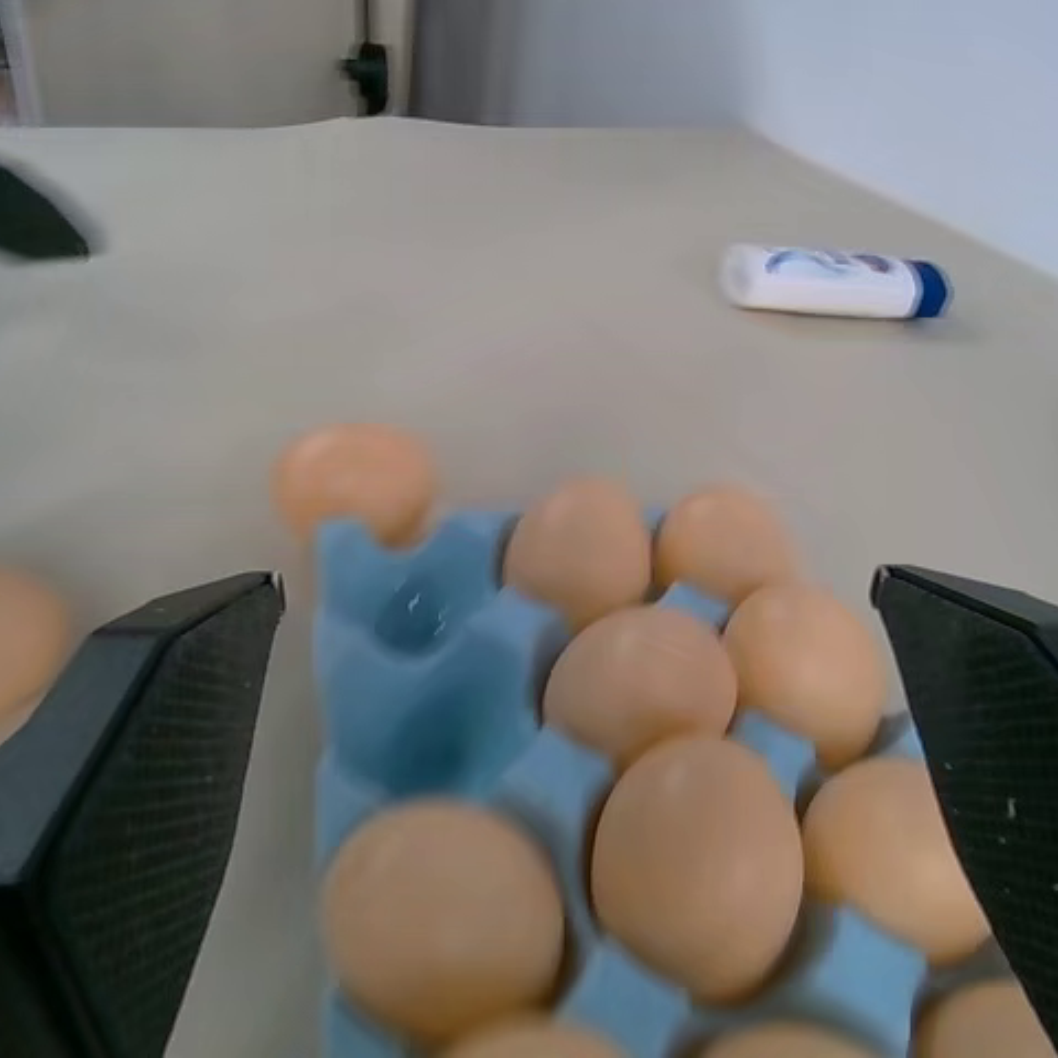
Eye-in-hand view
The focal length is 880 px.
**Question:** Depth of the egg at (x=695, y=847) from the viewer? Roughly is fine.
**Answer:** 16 cm or so.

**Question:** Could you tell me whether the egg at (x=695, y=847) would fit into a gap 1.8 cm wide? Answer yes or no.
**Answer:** No

